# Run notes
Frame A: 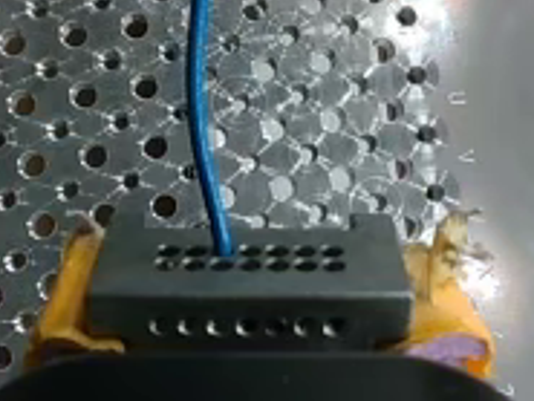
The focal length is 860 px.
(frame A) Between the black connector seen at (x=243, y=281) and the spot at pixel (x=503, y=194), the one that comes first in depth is the black connector seen at (x=243, y=281).
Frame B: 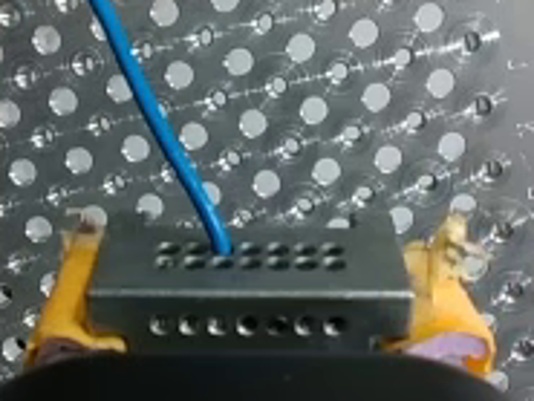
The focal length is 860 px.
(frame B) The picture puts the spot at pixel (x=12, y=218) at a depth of 29.4 cm.
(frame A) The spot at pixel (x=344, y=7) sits 29.1 cm from the camera.
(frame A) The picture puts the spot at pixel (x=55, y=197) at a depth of 28.0 cm.
